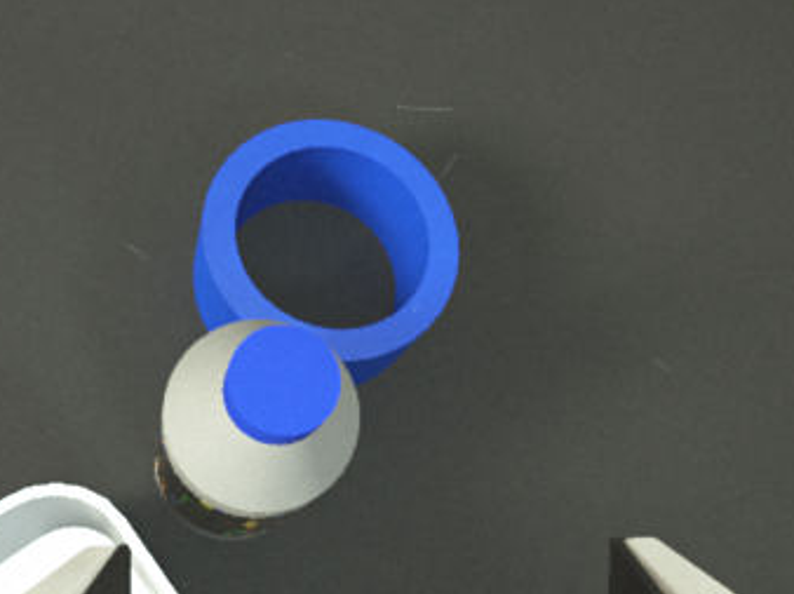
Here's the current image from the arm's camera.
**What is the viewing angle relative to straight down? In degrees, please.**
26 deg

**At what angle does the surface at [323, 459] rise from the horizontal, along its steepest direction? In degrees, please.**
57 deg

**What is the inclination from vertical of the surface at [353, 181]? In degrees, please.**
0 deg

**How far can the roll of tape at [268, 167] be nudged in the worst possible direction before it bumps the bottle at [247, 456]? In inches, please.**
0.2 inches

